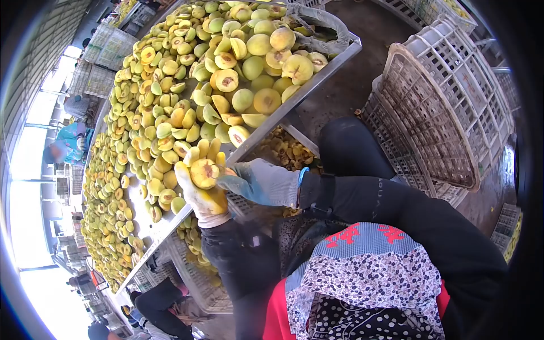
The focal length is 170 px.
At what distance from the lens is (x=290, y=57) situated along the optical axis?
0.969 ft

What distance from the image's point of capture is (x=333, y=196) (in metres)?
0.25

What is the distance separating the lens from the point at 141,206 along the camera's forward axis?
59.0 cm

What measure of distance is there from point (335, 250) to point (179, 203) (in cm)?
43.8

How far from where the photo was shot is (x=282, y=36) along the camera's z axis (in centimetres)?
29.2

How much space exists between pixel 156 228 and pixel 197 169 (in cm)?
45.1

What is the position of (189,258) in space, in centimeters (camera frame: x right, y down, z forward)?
(-35.7, 44.2, 71.0)

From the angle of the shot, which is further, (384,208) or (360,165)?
(360,165)

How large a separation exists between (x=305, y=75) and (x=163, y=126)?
41.2 cm

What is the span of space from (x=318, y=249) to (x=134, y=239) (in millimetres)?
759

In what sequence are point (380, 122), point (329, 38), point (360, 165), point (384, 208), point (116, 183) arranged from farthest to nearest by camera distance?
point (116, 183) → point (380, 122) → point (329, 38) → point (360, 165) → point (384, 208)

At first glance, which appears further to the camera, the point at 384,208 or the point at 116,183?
the point at 116,183

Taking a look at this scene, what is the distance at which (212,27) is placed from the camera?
418 mm

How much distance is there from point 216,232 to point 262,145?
1.380ft

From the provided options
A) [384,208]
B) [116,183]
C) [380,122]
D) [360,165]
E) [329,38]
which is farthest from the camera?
[116,183]

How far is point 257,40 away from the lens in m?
0.32

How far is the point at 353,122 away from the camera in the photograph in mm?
275

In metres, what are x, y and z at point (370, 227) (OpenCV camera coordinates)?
(0.156, 0.086, 0.207)

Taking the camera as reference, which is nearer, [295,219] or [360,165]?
[360,165]

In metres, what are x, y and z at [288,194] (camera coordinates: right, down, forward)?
(0.041, 0.041, 0.268)

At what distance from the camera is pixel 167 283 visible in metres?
0.82

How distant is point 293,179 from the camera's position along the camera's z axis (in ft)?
0.89

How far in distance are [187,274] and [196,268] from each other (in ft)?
0.28
